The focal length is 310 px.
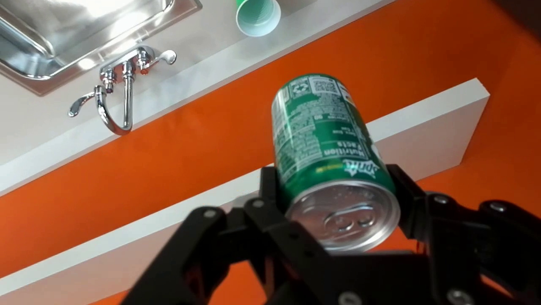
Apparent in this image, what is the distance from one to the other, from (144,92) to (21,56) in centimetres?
27.9

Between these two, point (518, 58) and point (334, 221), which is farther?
point (518, 58)

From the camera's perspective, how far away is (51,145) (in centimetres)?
90.0

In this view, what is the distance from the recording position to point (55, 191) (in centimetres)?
83.7

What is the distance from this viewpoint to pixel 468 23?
61.0 centimetres

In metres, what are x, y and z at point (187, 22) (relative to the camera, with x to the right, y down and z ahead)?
(-0.201, -0.295, 0.722)

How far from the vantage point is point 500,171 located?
1.570 feet

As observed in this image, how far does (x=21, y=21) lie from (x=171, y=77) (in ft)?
1.150

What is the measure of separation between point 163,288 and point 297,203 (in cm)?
7.1

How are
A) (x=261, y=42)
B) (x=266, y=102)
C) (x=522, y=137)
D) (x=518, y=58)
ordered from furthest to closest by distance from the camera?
(x=261, y=42) → (x=266, y=102) → (x=518, y=58) → (x=522, y=137)

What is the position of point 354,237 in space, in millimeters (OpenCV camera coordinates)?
(40, 44, 153)

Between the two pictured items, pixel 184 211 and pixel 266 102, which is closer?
pixel 184 211

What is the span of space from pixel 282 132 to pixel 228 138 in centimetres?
54.7

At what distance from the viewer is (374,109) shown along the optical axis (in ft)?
1.991

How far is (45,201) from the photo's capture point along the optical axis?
0.837m

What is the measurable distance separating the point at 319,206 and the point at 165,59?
0.679m

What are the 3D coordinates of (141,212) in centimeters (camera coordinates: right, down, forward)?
(-30.2, 14.6, 71.0)

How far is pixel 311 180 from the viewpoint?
13.7 centimetres

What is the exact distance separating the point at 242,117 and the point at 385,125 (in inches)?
16.76

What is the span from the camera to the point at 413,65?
0.617 metres

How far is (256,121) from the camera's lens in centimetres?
69.6

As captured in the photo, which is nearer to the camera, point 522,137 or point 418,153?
point 418,153

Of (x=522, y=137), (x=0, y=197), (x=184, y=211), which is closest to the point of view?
(x=184, y=211)
